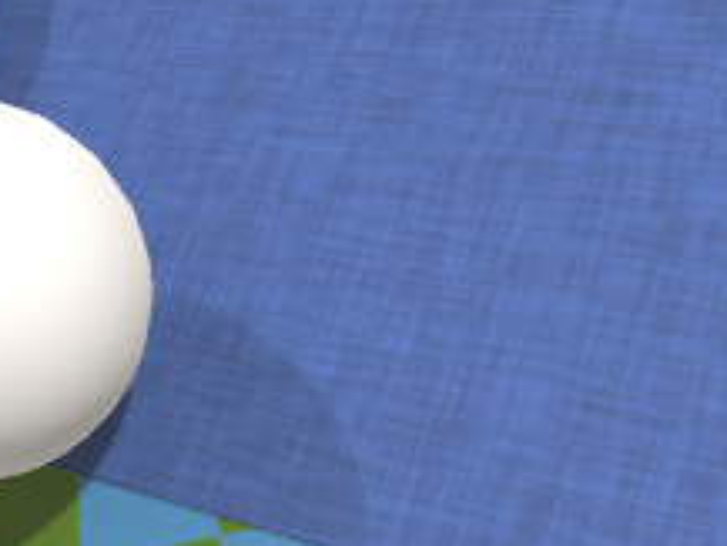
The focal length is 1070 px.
The estimated depth of the spot at (591, 530) from the camera is 7 in.
The depth at the spot at (366, 420) is 7 in.
The estimated depth of the spot at (725, 219) from the camera is 8 in.
Seen from the camera, the spot at (534, 132) lies at a depth of 8 in.
Seen from the camera, the spot at (346, 534) lies at a depth of 7 in.
Measured point to point, the spot at (28, 484) and the spot at (534, 132) are 5 in apart.
